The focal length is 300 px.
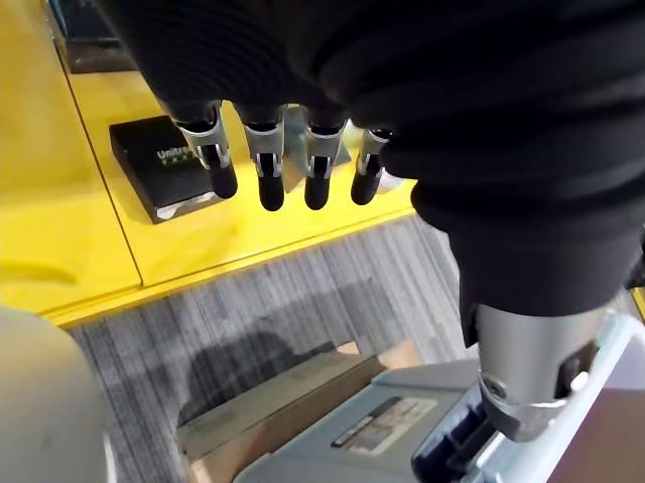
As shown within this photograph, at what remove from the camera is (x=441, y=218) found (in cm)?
6.6

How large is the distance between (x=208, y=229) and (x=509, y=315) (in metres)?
0.397

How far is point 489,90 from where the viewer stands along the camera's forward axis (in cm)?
4.5

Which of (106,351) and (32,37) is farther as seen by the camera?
(106,351)

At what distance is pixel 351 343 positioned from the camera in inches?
30.59

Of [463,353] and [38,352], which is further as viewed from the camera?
[463,353]

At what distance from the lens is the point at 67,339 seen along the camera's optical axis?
0.149 m

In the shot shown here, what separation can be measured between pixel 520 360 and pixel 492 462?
14.2 centimetres

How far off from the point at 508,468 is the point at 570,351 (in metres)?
0.147

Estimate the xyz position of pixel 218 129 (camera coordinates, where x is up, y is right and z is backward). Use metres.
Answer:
(0.051, -0.046, -0.126)

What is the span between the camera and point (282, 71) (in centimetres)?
7.0

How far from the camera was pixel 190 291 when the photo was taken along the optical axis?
0.626 m

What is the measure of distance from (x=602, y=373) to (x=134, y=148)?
1.659ft

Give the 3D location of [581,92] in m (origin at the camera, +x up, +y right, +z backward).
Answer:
(0.022, 0.034, -0.041)

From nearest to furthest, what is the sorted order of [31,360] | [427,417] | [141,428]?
[31,360], [427,417], [141,428]

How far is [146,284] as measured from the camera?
1.186 ft

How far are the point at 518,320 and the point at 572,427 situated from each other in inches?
7.62

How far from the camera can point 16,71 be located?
34.5cm

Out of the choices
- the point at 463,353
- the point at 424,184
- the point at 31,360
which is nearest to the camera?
the point at 424,184

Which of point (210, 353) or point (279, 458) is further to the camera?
point (210, 353)

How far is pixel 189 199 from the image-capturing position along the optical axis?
364 mm

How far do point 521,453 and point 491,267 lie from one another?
18.8cm

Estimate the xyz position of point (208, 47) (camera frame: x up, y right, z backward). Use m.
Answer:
(0.043, -0.025, -0.064)
